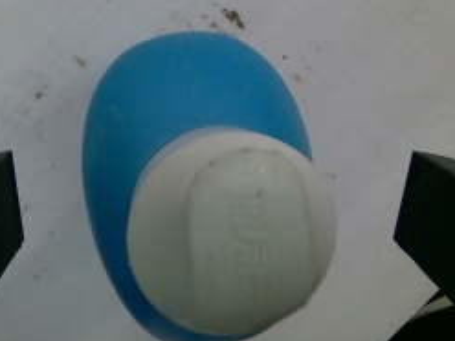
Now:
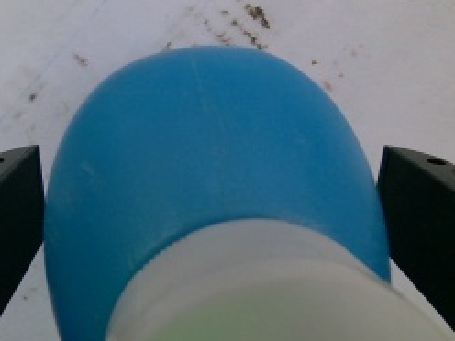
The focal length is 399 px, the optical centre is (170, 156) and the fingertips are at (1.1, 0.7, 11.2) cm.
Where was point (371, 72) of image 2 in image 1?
[334, 64]
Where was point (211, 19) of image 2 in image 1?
[194, 22]
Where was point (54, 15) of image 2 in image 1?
[55, 23]
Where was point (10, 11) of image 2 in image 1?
[17, 21]
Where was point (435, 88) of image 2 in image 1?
[391, 77]
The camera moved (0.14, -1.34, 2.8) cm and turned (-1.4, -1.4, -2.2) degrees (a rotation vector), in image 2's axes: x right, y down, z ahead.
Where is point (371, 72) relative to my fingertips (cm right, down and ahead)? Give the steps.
In image 1: (334, 64)
Lens distortion: small
With the camera's turn undone = (334, 64) rotated by (1.4, 1.4, 2.2) degrees = (350, 59)
Disparity in x = 350 - 371 = -21 px
Pixels from centre = 350 - 170 = 180 px
Depth = (focal length * move right - pixels from centre * move ahead) / disparity = (399 * 0.14 - 180 * 2.8) / (-21) = (55.86 - 504) / (-21) = -448.14 / (-21) = 21.3 cm
Right of the camera = (x - centre x) * depth / focal length = (371 - 170) * 21.3 / 399 = 10.7 cm
Down from the camera = (y - centre y) * depth / focal length = (72 - 156) * 21.3 / 399 = -4.5 cm
From the fingertips = (right, down, depth) - fingertips = (10.7, -4.5, 21.3) - (1.1, 0.7, 11.2) = (9.6, -5.2, 10.1) cm
Would closing now pinch that exact spot? no
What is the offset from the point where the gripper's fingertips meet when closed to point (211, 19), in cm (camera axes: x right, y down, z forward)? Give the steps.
In image 1: (194, 22)
Lens distortion: small
With the camera's turn undone = (194, 22) rotated by (1.4, 1.4, 2.2) degrees = (209, 12)
Disparity in y = 12 - 19 = -7 px, too small to triangulate
Estimated depth: about 20.4 cm
Right of the camera = (x - centre x) * depth / focal length = (211 - 170) * 20.4 / 399 = 2.1 cm
Down from the camera = (y - centre y) * depth / focal length = (19 - 156) * 20.4 / 399 = -7.0 cm
From the fingertips = (right, down, depth) - fingertips = (2.1, -7.0, 20.4) - (1.1, 0.7, 11.2) = (1.0, -7.7, 9.2) cm
Would closing now pinch that exact spot? no
